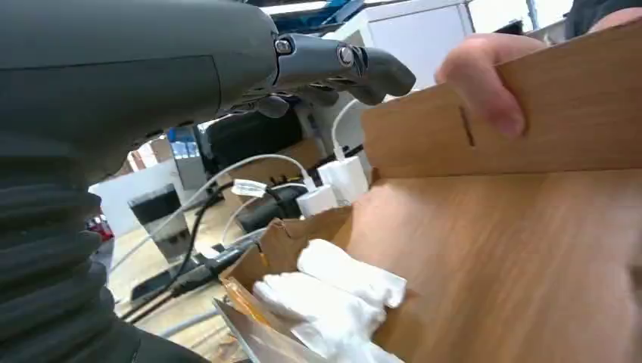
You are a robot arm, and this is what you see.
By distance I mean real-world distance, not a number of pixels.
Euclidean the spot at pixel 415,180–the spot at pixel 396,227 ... 4.7 centimetres
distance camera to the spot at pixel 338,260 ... 20.5 centimetres
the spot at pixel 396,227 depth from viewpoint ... 21.2 centimetres
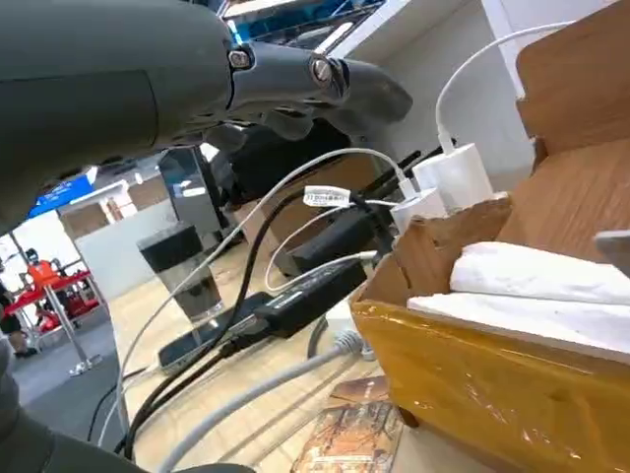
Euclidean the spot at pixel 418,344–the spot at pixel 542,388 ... 4.6 centimetres
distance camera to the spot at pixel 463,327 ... 13.2 centimetres
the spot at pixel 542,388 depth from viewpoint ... 11.6 centimetres
